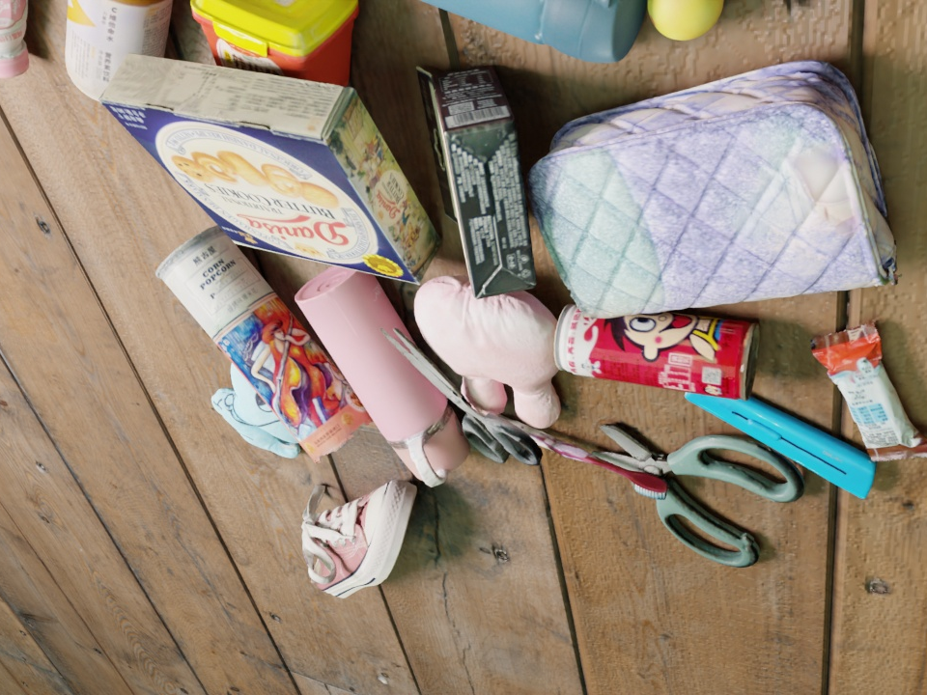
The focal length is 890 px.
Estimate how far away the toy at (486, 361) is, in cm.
68.8
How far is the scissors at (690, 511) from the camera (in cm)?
71.3
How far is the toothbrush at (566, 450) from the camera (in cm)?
73.6
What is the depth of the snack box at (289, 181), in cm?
62.6
